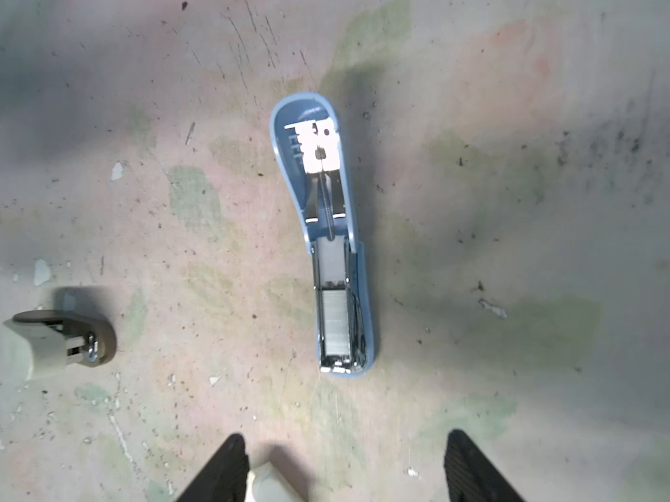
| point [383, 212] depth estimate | 14.9 centimetres |
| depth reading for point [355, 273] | 14.2 centimetres |
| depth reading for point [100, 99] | 21.5 centimetres |
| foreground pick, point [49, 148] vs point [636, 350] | point [636, 350] |
